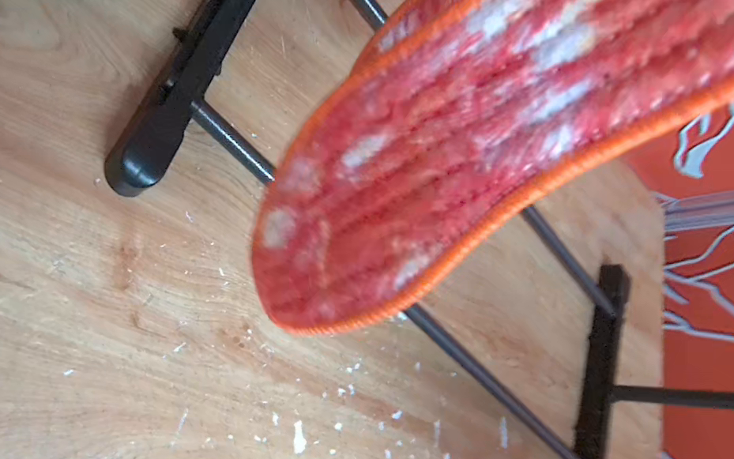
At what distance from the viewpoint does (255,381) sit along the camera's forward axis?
0.336 m

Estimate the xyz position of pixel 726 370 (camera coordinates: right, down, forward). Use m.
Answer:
(0.480, 0.186, 0.879)

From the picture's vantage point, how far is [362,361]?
412mm

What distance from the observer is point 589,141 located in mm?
164

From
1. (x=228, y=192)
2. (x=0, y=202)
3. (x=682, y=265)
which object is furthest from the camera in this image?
(x=682, y=265)

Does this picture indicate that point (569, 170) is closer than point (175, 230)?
Yes

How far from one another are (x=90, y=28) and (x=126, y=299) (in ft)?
0.489

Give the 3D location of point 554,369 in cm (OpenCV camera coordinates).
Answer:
(18.8, 14.1, 62.9)

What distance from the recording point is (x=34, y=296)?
0.787ft

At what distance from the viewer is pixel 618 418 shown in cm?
72.5

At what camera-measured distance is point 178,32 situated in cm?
32.4

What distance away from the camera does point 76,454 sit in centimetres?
24.5

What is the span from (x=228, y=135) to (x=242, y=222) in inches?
2.16

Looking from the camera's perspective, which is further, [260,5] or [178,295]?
[260,5]

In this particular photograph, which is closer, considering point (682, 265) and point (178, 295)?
point (178, 295)

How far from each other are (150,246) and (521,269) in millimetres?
420

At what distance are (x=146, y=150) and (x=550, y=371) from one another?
497 millimetres

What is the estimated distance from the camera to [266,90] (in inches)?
14.86

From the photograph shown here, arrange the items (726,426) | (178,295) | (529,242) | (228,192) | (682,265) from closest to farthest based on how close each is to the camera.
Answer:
1. (178,295)
2. (228,192)
3. (529,242)
4. (726,426)
5. (682,265)

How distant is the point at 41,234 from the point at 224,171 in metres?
0.126

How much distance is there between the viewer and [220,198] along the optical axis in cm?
33.6

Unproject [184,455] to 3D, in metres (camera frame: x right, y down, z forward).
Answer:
(-0.106, 0.123, 0.291)

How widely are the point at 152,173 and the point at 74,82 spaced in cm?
6.7
